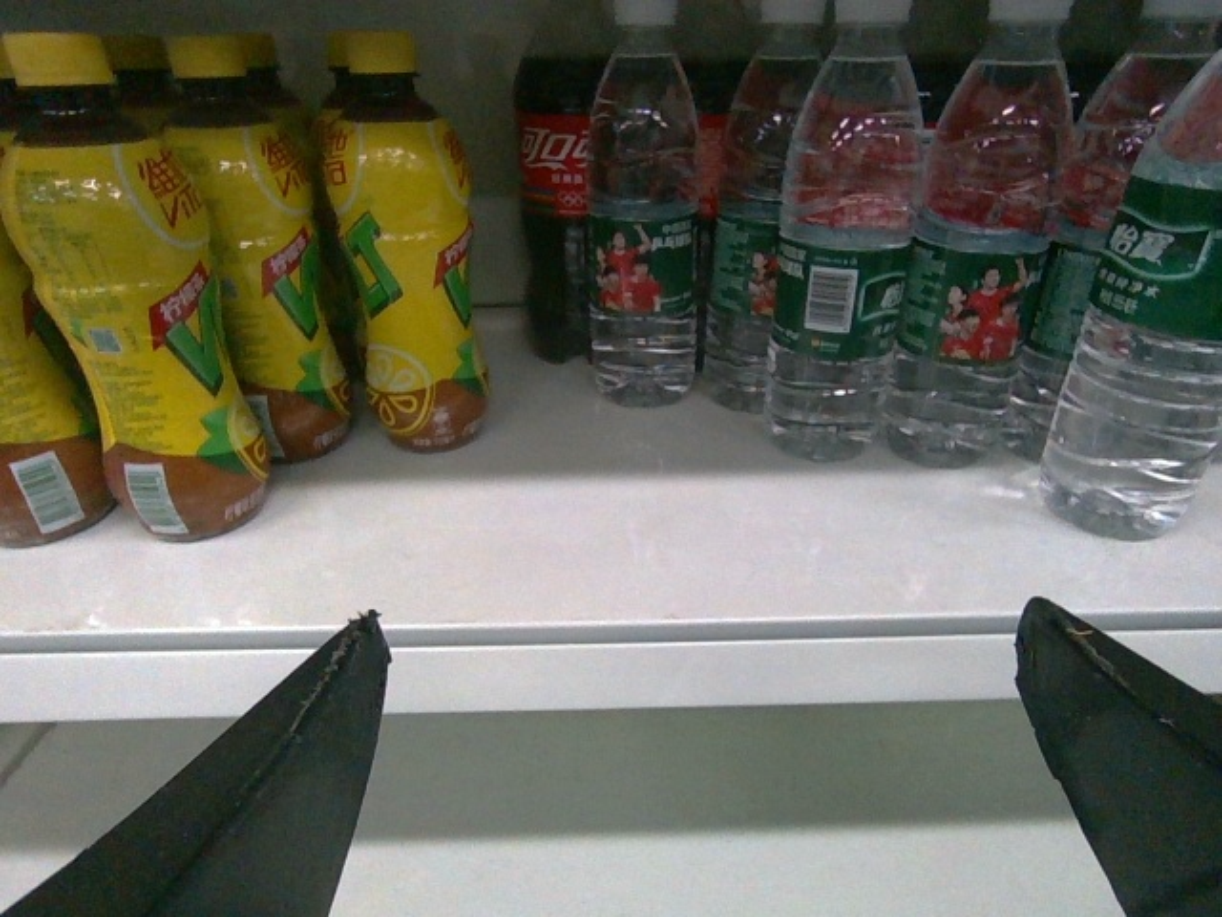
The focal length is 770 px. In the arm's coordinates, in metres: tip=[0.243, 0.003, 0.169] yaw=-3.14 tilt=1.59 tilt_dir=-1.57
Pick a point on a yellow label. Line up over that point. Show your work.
Yellow label: at (249, 170)
Going straight down, the gripper lands: below the image
Error right in the image ≈ -0.173 m
Error up in the image ≈ 0.282 m
Image right, in the arm's axes = (cos(yaw), sin(yaw)) = (cos(-3.14), sin(-3.14)) = (-1.000, -0.002)
Image up, in the arm's axes = (-sin(yaw), cos(yaw)) = (0.002, -1.000)
Move = error right * image right + error up * image up = -0.173 * (-1.000, -0.002) + 0.282 * (0.002, -1.000) = (0.174, -0.282) m
Goal = tip + move = (0.243, 0.003) + (0.174, -0.282) = (0.417, -0.279) m
Length of the move = sqrt(0.174^2 + (-0.282)^2) = 0.331 m
Lined up before the move (within 0.02 m)? 0.331 >= 0.02, so no
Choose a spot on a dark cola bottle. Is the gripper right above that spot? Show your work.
Dark cola bottle: at (566, 94)
Going straight down, the gripper lands: below the image
Error right in the image ≈ -0.040 m
Error up in the image ≈ 0.411 m
Image right, in the arm's axes = (cos(yaw), sin(yaw)) = (cos(-3.14), sin(-3.14)) = (-1.000, -0.002)
Image up, in the arm's axes = (-sin(yaw), cos(yaw)) = (0.002, -1.000)
Move = error right * image right + error up * image up = -0.040 * (-1.000, -0.002) + 0.411 * (0.002, -1.000) = (0.041, -0.411) m
Goal = tip + move = (0.243, 0.003) + (0.041, -0.411) = (0.284, -0.408) m
Length of the move = sqrt(0.041^2 + (-0.411)^2) = 0.413 m
Lined up (within 0.02 m)? 0.413 >= 0.02, so no
